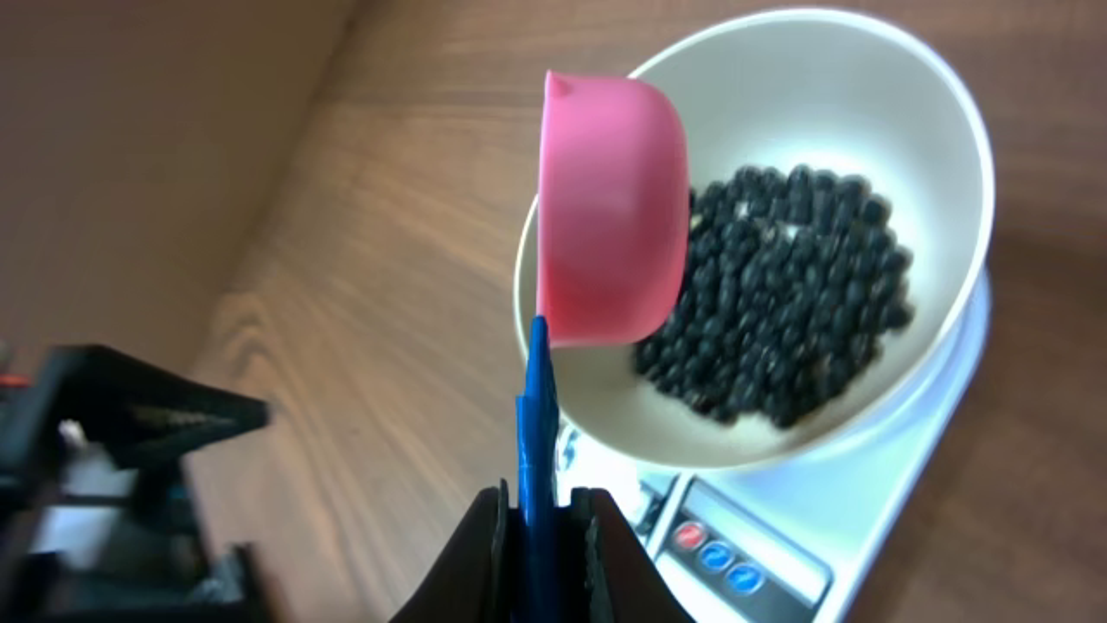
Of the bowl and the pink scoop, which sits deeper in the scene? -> the bowl
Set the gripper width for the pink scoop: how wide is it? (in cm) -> 3.5 centimetres
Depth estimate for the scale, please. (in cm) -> 22.6 centimetres
